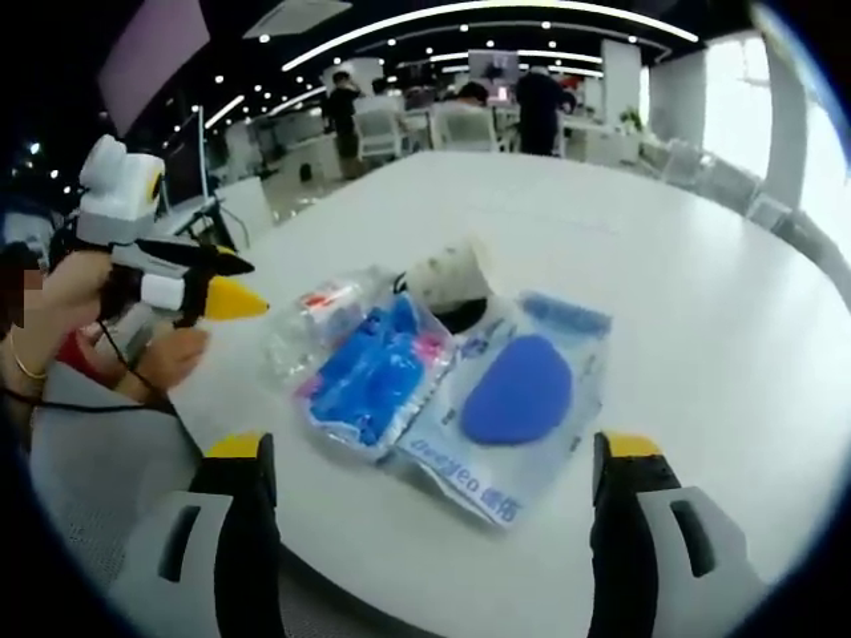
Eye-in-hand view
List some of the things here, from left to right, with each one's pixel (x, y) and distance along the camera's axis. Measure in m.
clear plastic bottle: [306, 332]; 0.309 m
light blue plastic packet: [364, 395]; 0.217 m
white office chair: [380, 136]; 2.417 m
white office chair: [455, 126]; 2.094 m
white paper cup: [455, 275]; 0.258 m
light blue plastic packet: [497, 485]; 0.162 m
blue silicone pad: [524, 394]; 0.209 m
green potted plant: [630, 120]; 1.855 m

